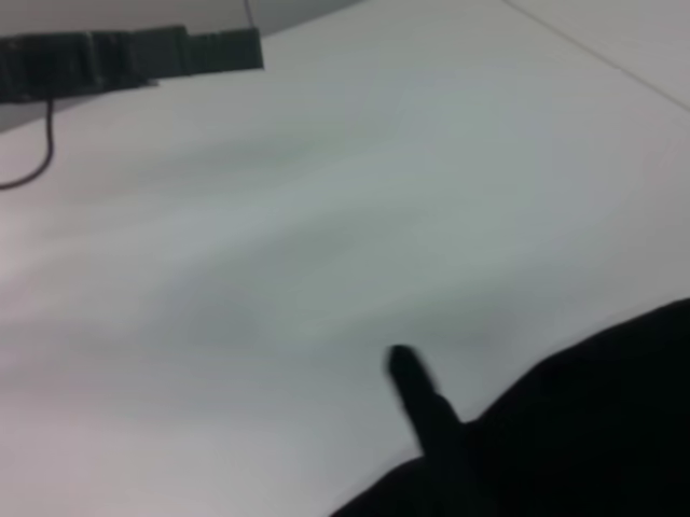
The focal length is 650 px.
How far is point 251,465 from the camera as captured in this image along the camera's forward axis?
32.3cm

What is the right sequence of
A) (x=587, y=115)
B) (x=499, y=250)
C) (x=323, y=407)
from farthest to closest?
(x=587, y=115) > (x=499, y=250) > (x=323, y=407)

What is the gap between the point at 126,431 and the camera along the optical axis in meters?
0.351

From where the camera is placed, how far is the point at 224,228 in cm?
45.4

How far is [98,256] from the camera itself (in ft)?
1.496

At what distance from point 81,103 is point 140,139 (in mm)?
104

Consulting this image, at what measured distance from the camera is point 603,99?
18.91 inches

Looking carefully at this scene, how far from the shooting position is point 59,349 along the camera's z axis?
40.1cm

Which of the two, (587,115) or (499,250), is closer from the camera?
(499,250)

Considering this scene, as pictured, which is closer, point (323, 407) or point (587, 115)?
point (323, 407)

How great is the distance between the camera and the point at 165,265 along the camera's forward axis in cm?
43.8

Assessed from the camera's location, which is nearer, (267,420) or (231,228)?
(267,420)

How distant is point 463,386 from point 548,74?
11.55 inches

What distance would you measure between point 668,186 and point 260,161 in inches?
11.17

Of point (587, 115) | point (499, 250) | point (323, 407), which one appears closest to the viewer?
point (323, 407)

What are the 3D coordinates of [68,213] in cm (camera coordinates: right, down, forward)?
(-21.3, -3.5, 49.7)

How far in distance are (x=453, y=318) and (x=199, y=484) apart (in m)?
0.158

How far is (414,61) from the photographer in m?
0.564

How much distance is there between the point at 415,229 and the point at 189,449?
0.189 meters

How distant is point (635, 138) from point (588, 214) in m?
0.083

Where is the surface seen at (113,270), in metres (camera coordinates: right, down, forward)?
(-0.160, 0.007, 0.443)

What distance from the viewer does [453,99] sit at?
0.514 metres

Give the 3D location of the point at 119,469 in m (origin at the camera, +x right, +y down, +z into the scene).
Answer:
(-0.118, 0.106, 0.336)
